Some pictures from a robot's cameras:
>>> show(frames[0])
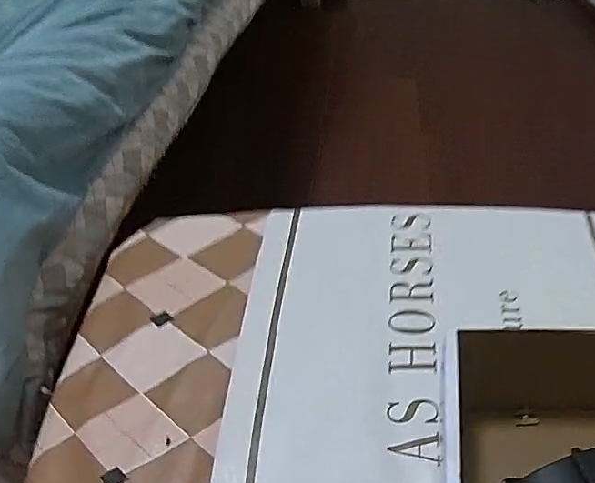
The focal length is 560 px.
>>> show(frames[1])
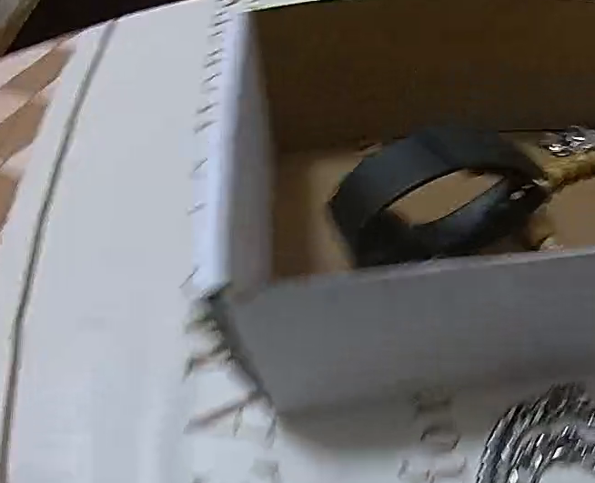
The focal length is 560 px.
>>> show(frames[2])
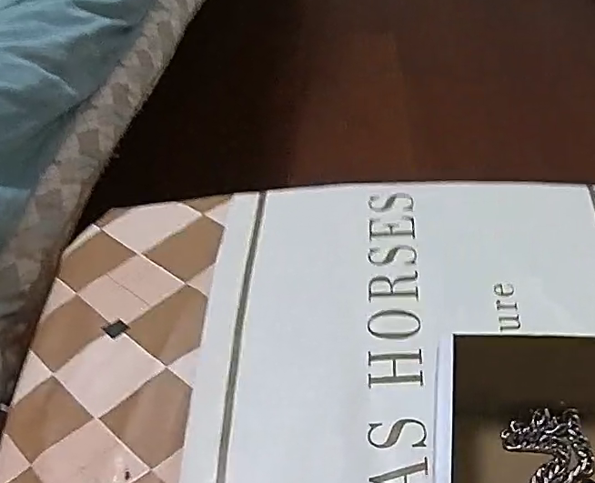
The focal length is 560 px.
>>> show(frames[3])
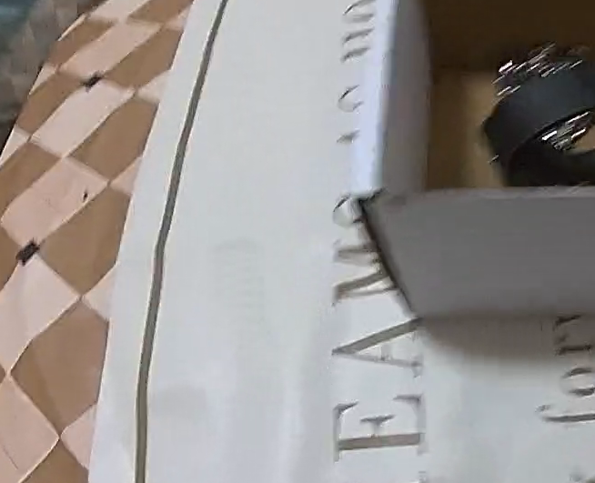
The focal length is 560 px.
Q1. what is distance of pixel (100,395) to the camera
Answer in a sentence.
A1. The camera sees pixel (100,395) at a depth of 203 mm.

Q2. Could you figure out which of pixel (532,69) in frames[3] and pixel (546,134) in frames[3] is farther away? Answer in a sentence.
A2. Of the two, pixel (532,69) in frames[3] and pixel (546,134) in frames[3], the farther is pixel (532,69) in frames[3].

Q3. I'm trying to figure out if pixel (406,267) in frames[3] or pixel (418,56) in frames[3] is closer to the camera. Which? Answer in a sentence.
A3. For pixel (406,267) in frames[3] versus pixel (418,56) in frames[3], closer to the camera is pixel (406,267) in frames[3].

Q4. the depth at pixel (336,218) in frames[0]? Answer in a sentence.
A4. The estimated depth of pixel (336,218) in frames[0] from the camera is 428 mm.

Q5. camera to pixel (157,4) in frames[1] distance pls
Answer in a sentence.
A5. Along the camera's viewing axis, pixel (157,4) in frames[1] is 1372 mm out.

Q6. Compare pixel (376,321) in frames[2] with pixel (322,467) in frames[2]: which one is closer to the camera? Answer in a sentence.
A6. Pixel (376,321) in frames[2] and pixel (322,467) in frames[2] differ in depth, and the closer of them is pixel (322,467) in frames[2].

